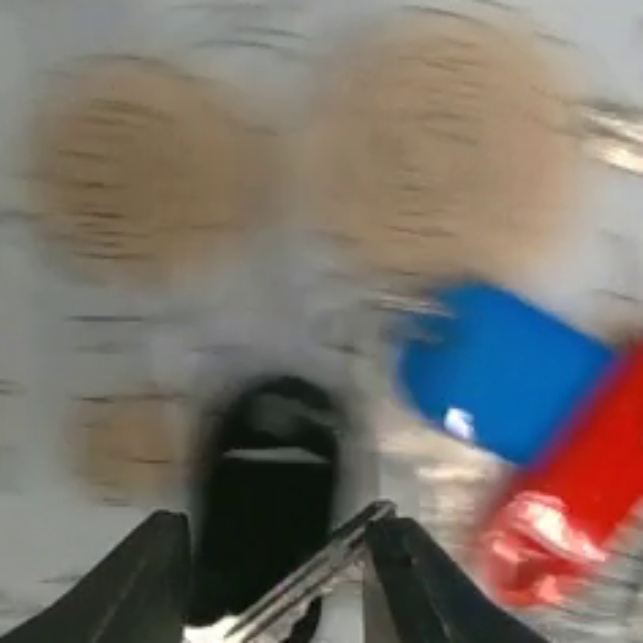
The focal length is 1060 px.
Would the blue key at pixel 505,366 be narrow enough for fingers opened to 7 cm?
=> yes
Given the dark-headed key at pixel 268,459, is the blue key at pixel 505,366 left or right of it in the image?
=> right
